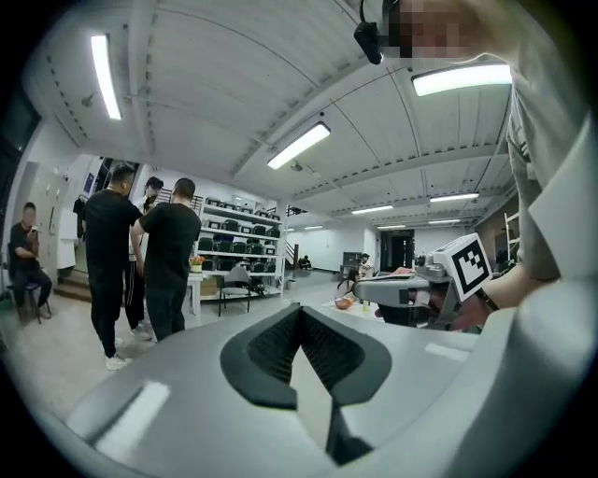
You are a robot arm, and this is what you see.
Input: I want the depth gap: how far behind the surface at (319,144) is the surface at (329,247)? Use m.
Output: 3.64
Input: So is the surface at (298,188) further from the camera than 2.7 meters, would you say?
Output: Yes
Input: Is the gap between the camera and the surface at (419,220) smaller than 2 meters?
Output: No
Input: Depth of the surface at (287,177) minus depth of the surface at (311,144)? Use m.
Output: 1.71
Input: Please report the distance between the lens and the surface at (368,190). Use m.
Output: 3.65
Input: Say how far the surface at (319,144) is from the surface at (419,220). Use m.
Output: 5.21
